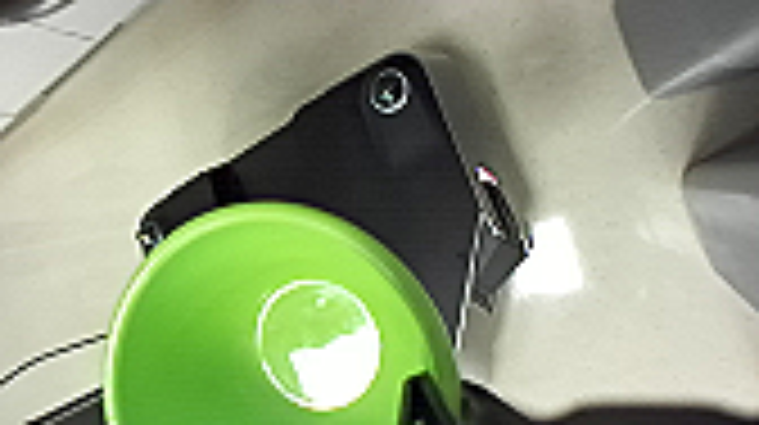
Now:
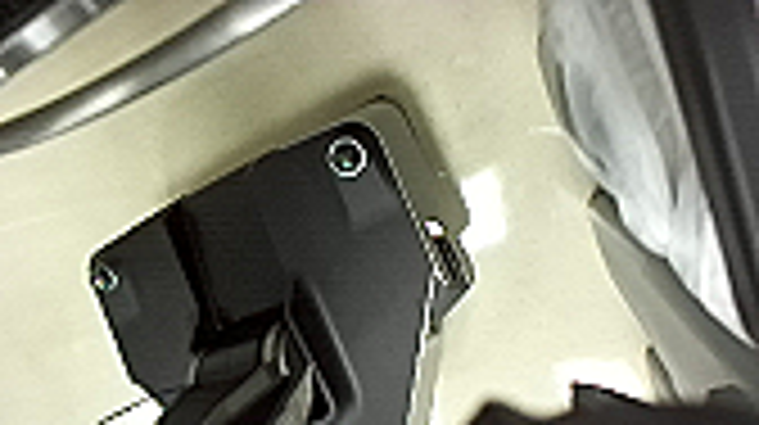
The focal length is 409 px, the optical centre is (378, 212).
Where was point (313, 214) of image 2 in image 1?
[352, 158]
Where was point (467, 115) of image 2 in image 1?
[532, 81]
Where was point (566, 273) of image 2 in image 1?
[656, 265]
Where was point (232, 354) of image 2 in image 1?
hidden
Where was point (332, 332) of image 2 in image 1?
hidden
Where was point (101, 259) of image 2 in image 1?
[152, 219]
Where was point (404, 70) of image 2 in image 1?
[462, 38]
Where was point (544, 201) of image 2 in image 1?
[625, 175]
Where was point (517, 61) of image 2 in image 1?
[589, 17]
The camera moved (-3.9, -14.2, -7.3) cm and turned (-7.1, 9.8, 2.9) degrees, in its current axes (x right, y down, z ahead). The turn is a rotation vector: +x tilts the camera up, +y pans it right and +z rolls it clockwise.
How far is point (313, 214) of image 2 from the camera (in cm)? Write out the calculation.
Match in image 1: (352, 158)
Lens distortion: small
Without the rotation = (352, 158) rotated by (7.1, -9.8, -2.9) degrees = (274, 106)
Shift in y = 106 − 214 = -108 px
Pixels from centre = 106 − 212 = -106 px
Depth = (focal length × move down − pixels from centre × move ahead) / shift = (409 × (-14.2) − (-106) × (-7.3)) / (-108) = (-5807.8 − 773.8) / (-108) = -6581.6 / (-108) = 60.9 cm
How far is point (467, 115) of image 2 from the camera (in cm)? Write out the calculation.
Match in image 1: (532, 81)
Lens distortion: small
Without the rotation = (532, 81) rotated by (7.1, -9.8, -2.9) degrees = (454, 24)
Shift in y = 24 − 115 = -91 px
Pixels from centre = 24 − 212 = -188 px
Depth = (focal length × move down − pixels from centre × move ahead) / shift = (409 × (-14.2) − (-188) × (-7.3)) / (-91) = (-5807.8 − 1372.4) / (-91) = -7180.2 / (-91) = 78.9 cm
